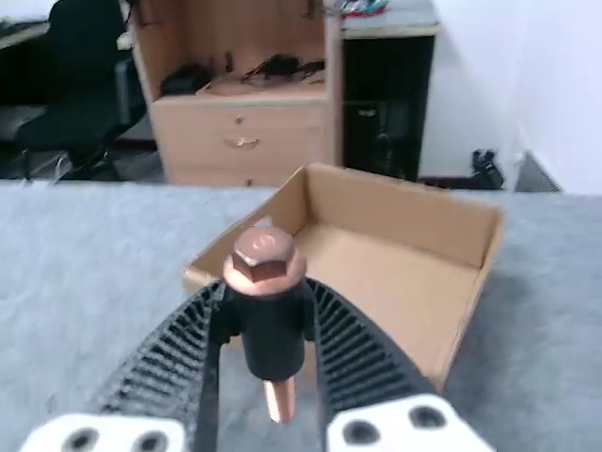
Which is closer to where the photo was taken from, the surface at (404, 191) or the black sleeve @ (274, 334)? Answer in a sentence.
In the depth comparison of the surface at (404, 191) and the black sleeve @ (274, 334), the closer one is the black sleeve @ (274, 334).
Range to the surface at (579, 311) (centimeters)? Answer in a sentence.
From where the picture was taken, the surface at (579, 311) is about 32.4cm away.
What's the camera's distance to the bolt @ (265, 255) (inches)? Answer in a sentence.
The bolt @ (265, 255) appears at a camera distance of 4.4in.
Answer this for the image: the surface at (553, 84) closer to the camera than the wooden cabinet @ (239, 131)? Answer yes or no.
yes
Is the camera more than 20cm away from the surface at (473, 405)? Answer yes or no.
yes
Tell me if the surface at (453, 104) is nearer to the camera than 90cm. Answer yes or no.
no
